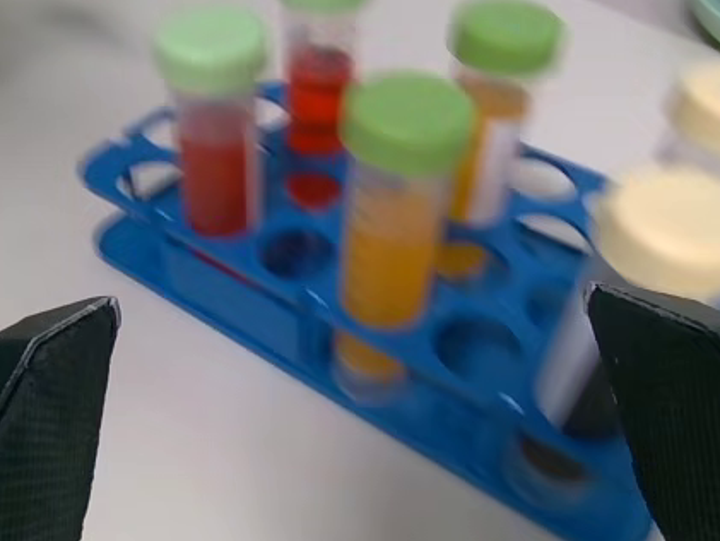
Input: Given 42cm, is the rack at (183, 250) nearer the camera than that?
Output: yes
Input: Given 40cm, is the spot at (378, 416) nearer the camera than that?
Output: yes
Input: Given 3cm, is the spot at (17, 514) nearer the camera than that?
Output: no
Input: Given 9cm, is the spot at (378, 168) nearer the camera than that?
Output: no
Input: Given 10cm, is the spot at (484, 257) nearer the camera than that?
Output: no
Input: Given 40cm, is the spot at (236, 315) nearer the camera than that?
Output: yes
